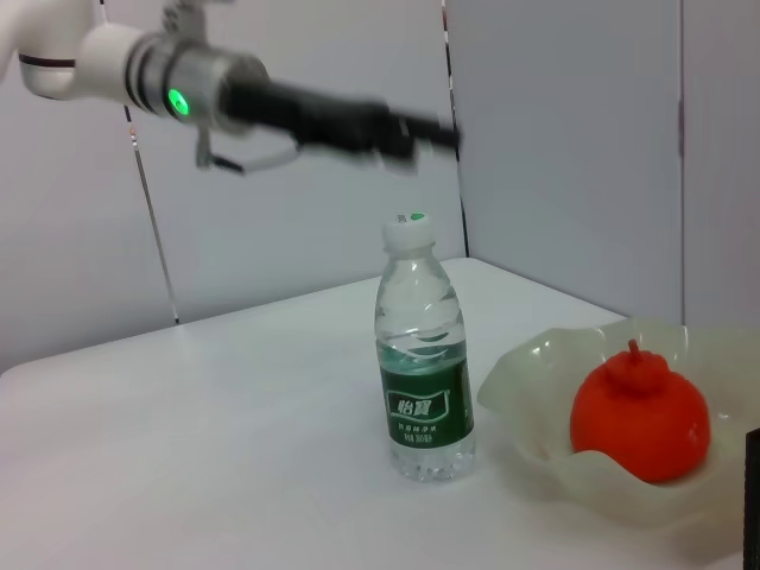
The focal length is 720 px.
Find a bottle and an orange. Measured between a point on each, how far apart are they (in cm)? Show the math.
Bottle: at (424, 358), depth ≈ 45.3 cm
Orange: at (640, 410), depth ≈ 44.6 cm
Gap across the image ≈ 13.6 cm
Depth gap = 45.3 - 44.6 = 0.7 cm
Distance = √(gap across the image² + depth gap²) = √(13.6² + 0.7²) = 13.6 cm
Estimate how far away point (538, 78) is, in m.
0.76
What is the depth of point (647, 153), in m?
0.64
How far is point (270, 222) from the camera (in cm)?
89.5
